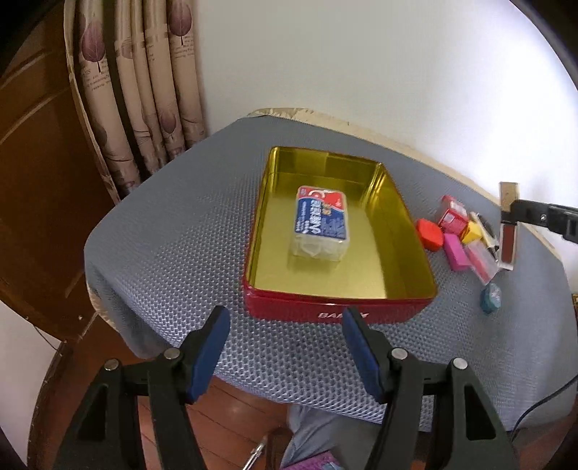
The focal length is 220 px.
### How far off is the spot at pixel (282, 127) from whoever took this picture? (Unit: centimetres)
about 48.3 cm

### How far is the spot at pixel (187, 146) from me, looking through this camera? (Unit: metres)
about 0.704 m

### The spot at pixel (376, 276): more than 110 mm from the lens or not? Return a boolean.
true

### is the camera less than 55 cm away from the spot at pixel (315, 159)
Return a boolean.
true

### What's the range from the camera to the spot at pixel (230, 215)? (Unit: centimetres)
about 28.8 cm

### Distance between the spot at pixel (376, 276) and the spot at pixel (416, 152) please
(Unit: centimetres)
about 45.3 cm

